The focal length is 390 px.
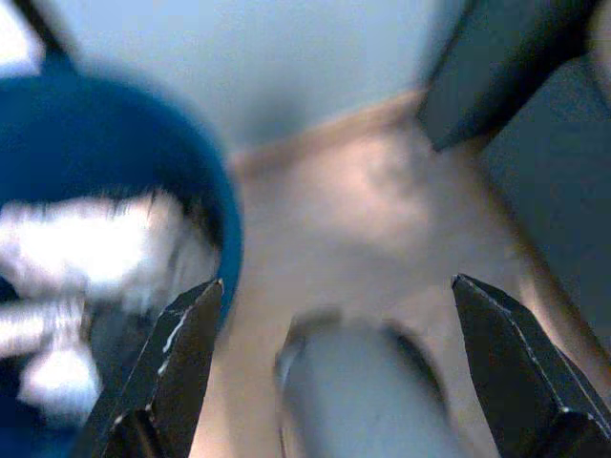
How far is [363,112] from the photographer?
2.016 ft

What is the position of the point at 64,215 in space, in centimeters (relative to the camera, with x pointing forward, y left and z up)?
(40.2, 25.2, 1.4)

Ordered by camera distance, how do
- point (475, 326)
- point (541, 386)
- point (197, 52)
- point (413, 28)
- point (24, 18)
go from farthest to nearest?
point (413, 28), point (197, 52), point (24, 18), point (475, 326), point (541, 386)

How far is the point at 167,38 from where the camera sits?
348 mm

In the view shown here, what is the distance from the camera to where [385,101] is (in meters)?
0.62

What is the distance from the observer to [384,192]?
2.086 feet

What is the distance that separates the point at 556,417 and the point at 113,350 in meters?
0.38

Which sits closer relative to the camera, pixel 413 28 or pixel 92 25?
pixel 92 25

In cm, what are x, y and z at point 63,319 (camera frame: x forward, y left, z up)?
(35.7, 22.5, -8.4)

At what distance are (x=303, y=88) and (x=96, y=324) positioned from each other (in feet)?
1.18

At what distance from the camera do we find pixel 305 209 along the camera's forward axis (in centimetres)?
60.9

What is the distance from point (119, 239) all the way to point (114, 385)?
362mm

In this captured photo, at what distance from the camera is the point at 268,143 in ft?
1.90

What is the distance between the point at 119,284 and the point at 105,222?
0.07 m

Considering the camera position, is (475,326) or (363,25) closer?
(475,326)

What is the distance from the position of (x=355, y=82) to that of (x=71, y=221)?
1.287 feet

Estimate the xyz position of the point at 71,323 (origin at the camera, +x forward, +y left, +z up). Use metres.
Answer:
(0.355, 0.217, -0.087)

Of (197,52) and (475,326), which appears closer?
(475,326)

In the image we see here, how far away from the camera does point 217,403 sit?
0.51 m

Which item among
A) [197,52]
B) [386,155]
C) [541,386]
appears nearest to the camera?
[541,386]

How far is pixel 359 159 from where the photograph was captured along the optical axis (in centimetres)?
65.0

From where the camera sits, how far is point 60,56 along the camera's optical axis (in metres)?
0.32

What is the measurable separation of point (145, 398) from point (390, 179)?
2.012 ft
